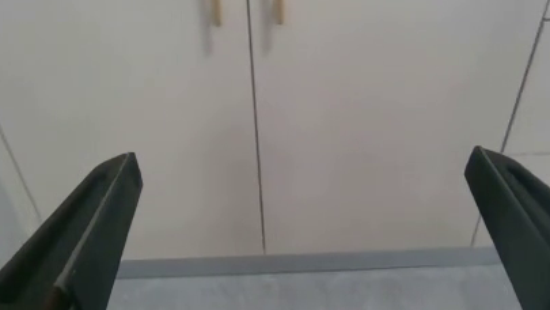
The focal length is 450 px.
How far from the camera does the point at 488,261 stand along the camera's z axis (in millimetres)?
953

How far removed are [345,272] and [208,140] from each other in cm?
46.5

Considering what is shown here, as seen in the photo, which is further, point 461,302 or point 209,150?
point 461,302

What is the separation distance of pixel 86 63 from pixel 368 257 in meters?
0.666

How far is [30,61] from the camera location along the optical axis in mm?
616

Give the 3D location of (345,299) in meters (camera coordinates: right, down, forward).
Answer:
(0.146, 0.301, 0.898)

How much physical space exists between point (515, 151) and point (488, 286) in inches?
13.00

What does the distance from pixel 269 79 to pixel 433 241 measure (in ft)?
1.523

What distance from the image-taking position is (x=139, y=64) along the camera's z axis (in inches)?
24.61

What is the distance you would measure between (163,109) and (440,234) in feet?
1.827

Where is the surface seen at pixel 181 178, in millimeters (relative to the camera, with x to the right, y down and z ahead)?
(-157, 41, 738)

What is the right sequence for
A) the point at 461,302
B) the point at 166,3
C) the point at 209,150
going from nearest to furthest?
the point at 166,3 < the point at 209,150 < the point at 461,302

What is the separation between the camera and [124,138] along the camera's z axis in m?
0.689

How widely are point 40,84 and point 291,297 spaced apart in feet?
1.993

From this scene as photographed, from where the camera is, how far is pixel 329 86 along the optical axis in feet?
2.154

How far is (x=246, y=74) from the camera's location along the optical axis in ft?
2.104

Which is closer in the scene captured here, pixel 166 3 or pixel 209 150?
pixel 166 3

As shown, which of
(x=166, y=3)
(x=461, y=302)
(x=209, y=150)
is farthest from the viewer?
(x=461, y=302)

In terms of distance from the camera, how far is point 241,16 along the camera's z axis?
1.956 feet

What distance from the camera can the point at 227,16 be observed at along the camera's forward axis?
0.596 metres

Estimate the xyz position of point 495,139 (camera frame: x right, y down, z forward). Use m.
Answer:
(0.357, -0.025, 0.721)

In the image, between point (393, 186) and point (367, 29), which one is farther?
point (393, 186)

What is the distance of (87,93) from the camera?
64.6cm
